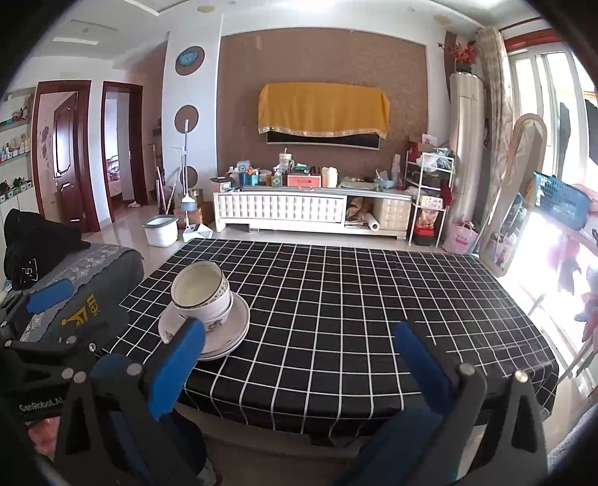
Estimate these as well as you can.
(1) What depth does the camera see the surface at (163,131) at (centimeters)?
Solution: I'd estimate 191.4 cm.
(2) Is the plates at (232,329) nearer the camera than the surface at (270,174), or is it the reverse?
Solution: The plates at (232,329) is closer.
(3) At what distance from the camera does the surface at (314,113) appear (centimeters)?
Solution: Around 176.1 cm.
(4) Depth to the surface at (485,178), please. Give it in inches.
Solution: It's about 59.7 in away.
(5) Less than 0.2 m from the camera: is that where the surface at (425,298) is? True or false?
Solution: False
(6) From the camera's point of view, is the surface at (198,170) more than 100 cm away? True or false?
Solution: True
